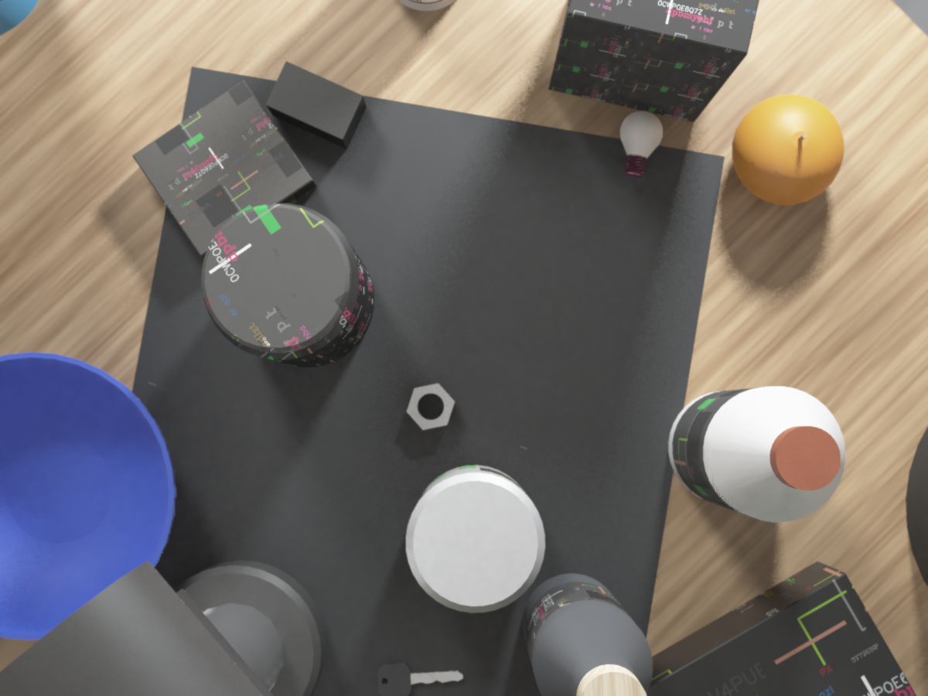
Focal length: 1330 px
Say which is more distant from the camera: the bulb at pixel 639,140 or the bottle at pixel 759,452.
the bulb

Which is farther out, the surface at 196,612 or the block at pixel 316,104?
the block at pixel 316,104

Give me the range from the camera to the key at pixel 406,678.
around 80.4cm

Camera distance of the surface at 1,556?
around 80.1cm

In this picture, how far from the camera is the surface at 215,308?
around 67.5cm

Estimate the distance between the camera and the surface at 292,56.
around 82.7cm

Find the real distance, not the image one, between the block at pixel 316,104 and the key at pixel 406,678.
around 34.9cm

